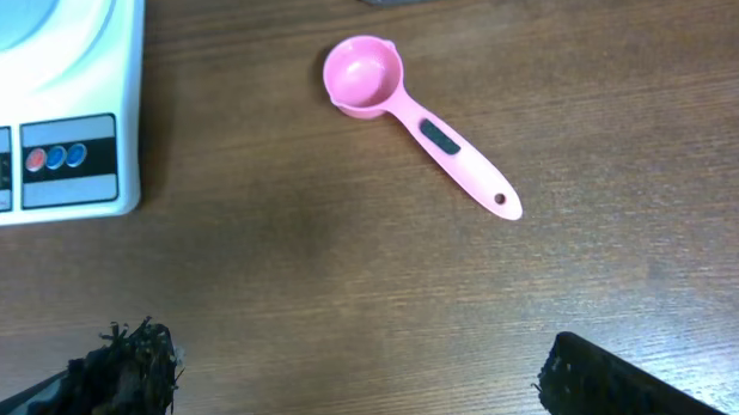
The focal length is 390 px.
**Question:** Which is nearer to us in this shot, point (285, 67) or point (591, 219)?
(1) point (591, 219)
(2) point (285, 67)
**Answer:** (1)

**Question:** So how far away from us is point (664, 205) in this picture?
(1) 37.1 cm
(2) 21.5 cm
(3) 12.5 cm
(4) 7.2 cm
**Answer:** (2)

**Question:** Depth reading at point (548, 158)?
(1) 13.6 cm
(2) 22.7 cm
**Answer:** (2)

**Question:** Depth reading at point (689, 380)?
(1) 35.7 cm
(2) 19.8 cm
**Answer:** (2)

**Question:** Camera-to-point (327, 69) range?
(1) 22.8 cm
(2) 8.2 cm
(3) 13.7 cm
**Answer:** (1)

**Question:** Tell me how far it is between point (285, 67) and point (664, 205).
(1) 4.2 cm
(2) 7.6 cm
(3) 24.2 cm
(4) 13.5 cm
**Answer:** (3)

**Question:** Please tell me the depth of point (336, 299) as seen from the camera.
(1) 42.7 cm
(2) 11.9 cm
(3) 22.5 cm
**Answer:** (3)

